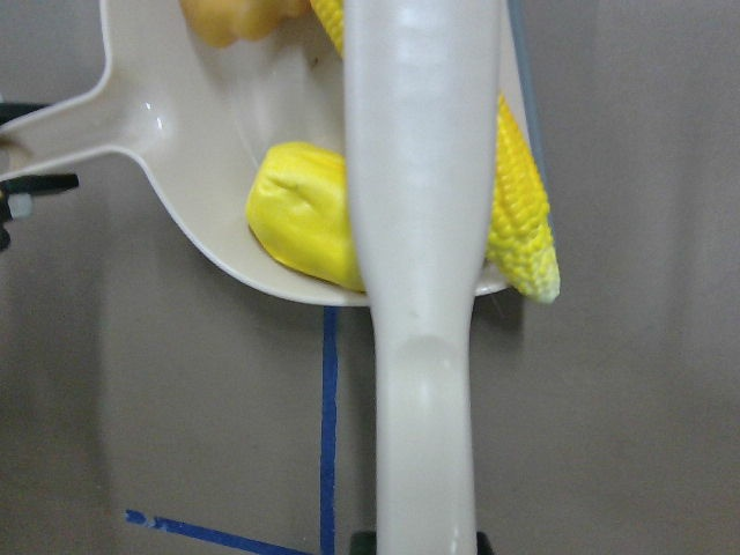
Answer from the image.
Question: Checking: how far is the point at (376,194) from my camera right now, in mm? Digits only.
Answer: 151

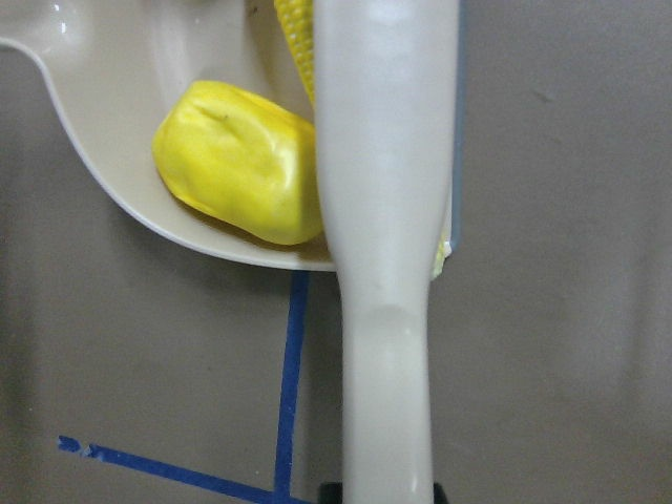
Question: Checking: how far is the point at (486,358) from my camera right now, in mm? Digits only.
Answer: 242

